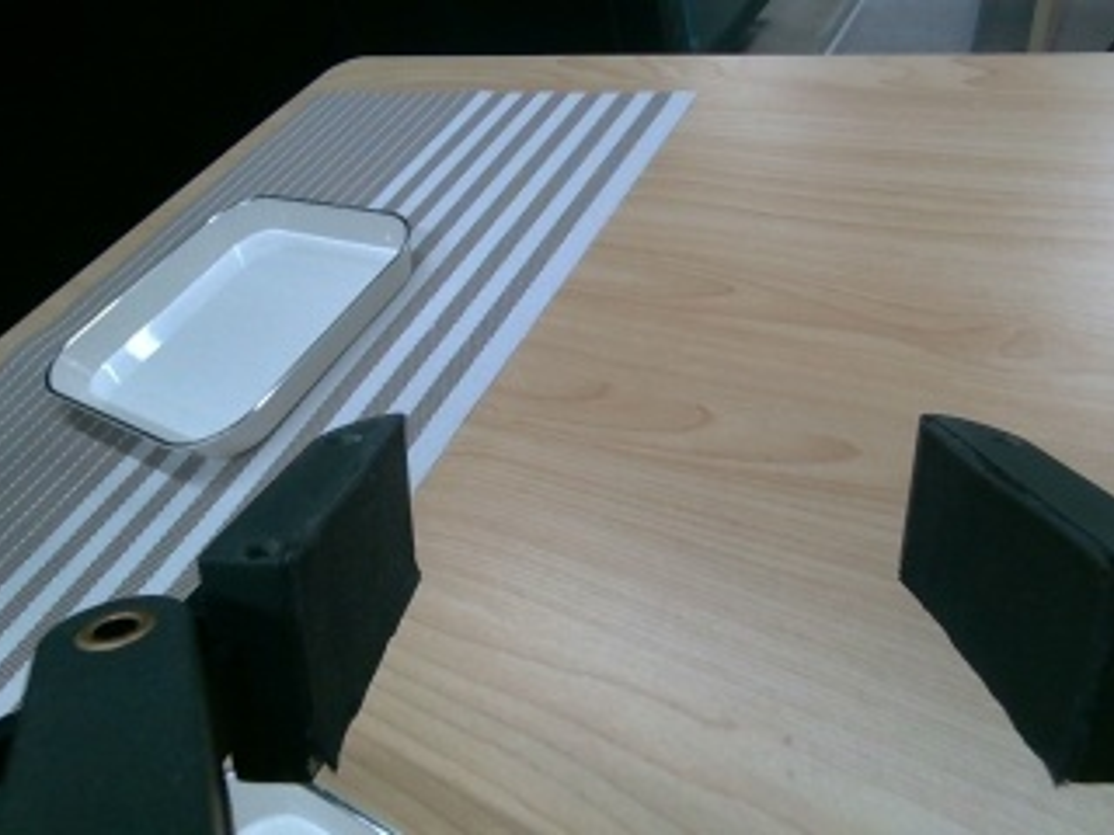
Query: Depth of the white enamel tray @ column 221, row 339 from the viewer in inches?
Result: 14.6
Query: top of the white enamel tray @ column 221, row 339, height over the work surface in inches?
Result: 0.7
